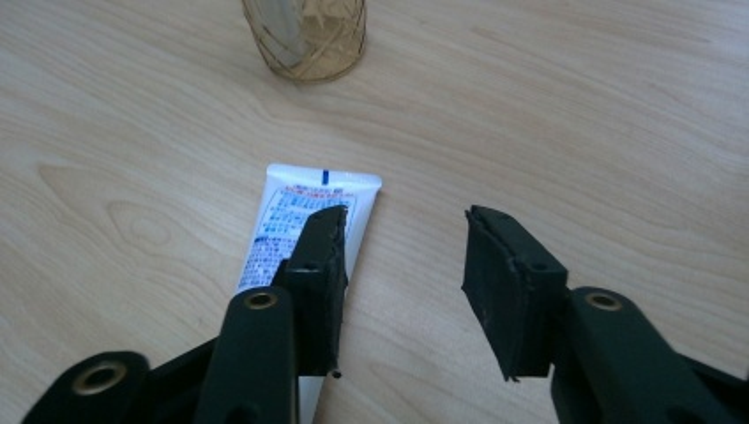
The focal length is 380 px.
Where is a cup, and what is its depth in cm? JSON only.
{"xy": [308, 30], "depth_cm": 22.2}
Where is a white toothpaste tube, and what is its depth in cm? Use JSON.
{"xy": [302, 189], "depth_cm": 19.8}
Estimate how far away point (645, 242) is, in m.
0.18
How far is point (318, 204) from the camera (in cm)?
18.8
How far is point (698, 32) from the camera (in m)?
0.26
